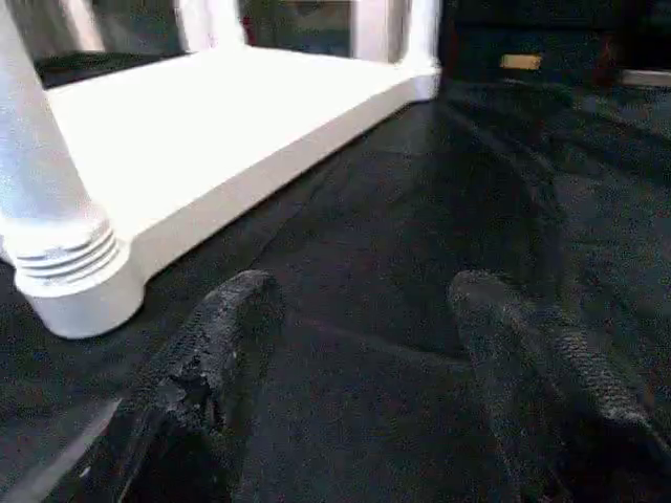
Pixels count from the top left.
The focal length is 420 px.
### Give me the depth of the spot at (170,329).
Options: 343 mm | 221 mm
221 mm

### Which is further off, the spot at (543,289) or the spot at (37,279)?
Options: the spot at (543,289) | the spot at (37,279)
the spot at (543,289)

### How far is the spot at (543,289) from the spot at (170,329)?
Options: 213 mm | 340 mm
213 mm

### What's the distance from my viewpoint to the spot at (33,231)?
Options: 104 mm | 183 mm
183 mm

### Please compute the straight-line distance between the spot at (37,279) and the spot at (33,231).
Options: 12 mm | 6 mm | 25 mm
25 mm

